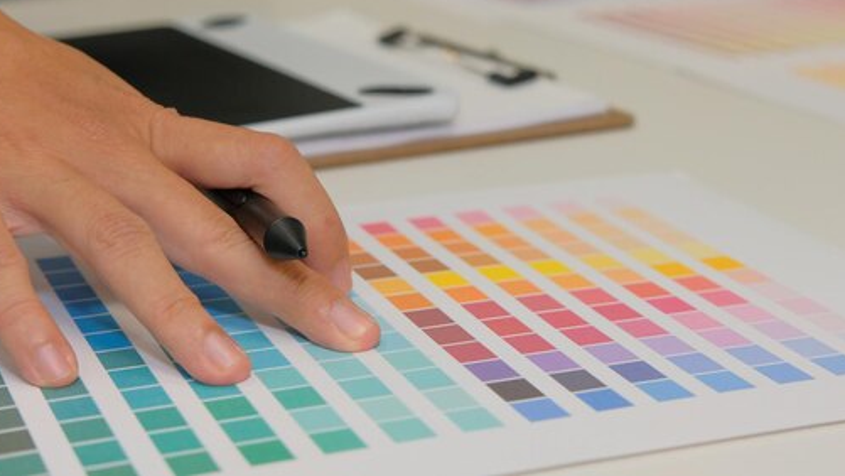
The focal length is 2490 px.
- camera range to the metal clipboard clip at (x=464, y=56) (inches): 42.9
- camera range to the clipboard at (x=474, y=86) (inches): 40.9
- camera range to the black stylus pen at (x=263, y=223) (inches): 31.6
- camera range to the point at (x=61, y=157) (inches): 32.2
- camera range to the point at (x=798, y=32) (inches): 46.5
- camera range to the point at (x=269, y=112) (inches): 37.4
